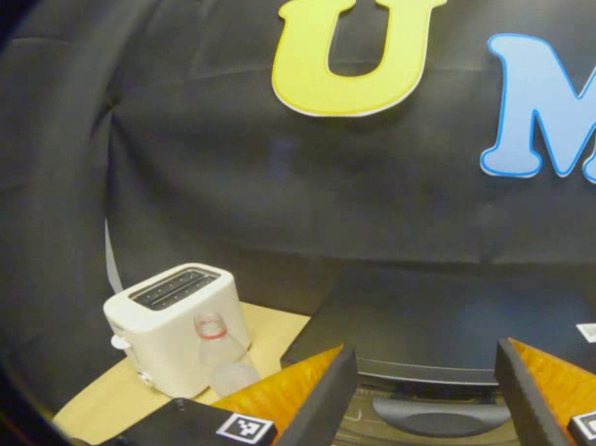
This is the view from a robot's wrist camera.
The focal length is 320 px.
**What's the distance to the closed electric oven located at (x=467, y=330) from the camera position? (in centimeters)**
26.8 centimeters.

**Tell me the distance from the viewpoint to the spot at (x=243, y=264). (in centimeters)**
70.3 centimeters.

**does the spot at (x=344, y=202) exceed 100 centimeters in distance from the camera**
No.

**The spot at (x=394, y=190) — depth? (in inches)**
20.7 inches.

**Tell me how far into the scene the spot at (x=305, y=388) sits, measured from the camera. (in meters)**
0.110 meters.

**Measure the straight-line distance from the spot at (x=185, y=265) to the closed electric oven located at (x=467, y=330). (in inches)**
19.2 inches.

